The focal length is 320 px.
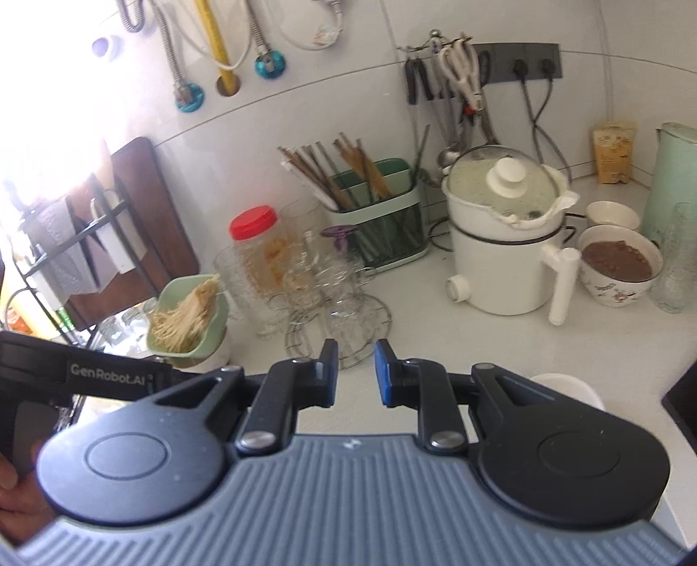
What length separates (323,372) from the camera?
3.78 inches

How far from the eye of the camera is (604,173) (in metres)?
0.644

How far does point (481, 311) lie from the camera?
0.453m

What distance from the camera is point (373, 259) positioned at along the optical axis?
0.584 meters

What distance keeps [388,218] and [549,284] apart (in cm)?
28.6

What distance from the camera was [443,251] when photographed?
0.603 m

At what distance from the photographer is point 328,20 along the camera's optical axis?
0.441 metres

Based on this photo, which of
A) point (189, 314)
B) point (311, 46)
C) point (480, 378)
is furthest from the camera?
point (311, 46)

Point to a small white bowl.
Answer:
(612, 213)

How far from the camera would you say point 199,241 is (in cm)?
60.3

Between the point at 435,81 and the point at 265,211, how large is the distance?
1.242ft

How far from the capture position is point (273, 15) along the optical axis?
0.417 m

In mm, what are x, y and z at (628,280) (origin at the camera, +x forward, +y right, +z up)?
(310, 367, -19)

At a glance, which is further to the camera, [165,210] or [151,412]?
[165,210]

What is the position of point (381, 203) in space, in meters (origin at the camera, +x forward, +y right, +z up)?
(0.523, 0.047, 0.102)

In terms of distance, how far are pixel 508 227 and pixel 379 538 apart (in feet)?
1.210

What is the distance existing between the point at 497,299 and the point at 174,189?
59.6 centimetres

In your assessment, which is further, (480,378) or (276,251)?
(276,251)
